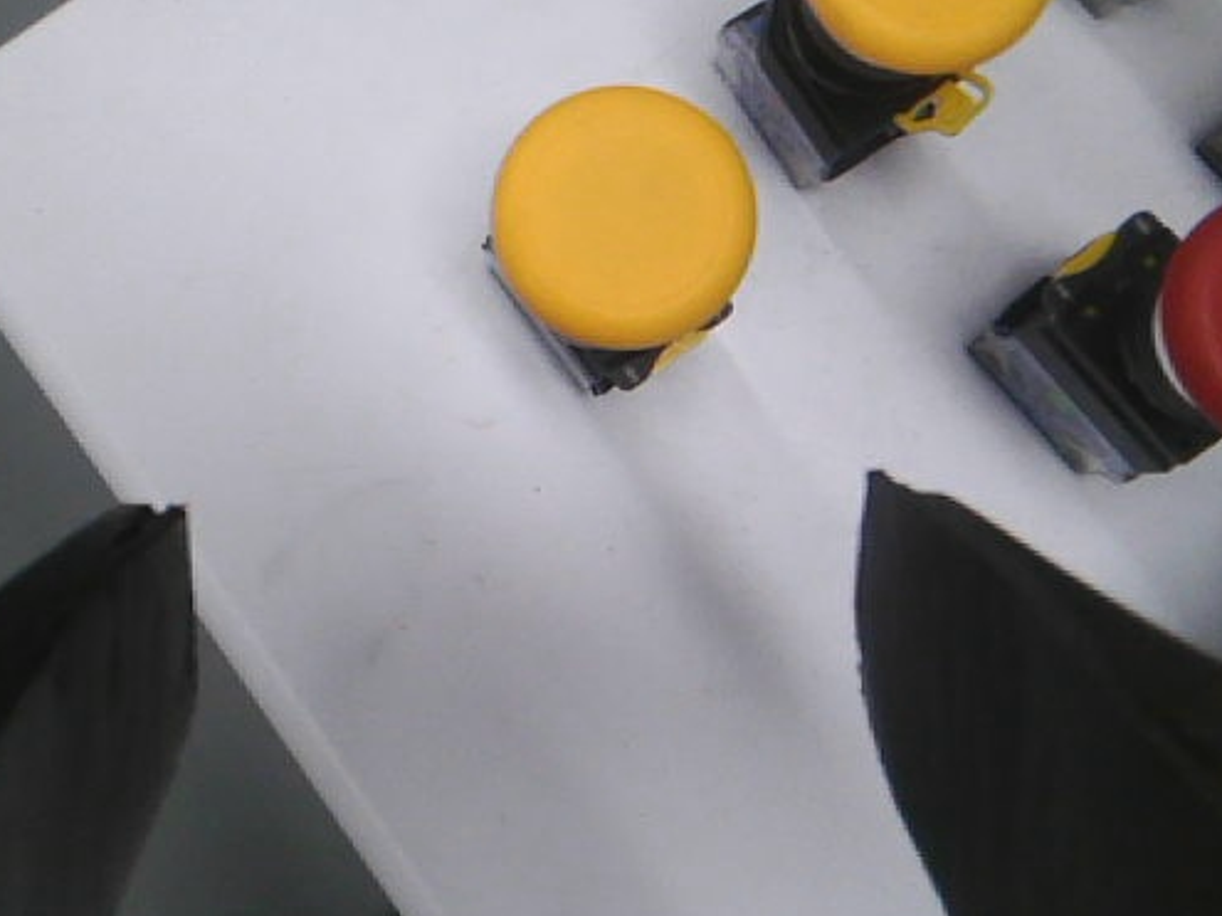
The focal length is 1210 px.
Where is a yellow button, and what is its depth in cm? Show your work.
Position in the image: (623, 193)
Edge pixels: (492, 218), (754, 218)
Span in pixels = 754 − 492 = 262 px
Physical span ≈ 3.7 cm
Distance from the camera = focal length × physical span ÷ span in pixels = 1210 × 3.7 ÷ 262 = 17.1 cm
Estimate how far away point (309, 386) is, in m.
0.240
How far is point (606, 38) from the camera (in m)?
0.252
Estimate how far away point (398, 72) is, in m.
0.251
